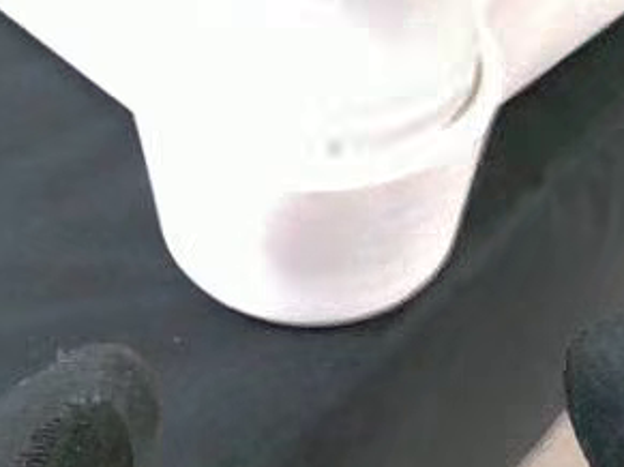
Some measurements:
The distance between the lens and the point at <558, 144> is 0.228 metres.
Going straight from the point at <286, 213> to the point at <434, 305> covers 0.058 metres.
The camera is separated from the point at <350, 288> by 0.178 metres.
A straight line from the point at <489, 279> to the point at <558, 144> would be 0.045 metres long.
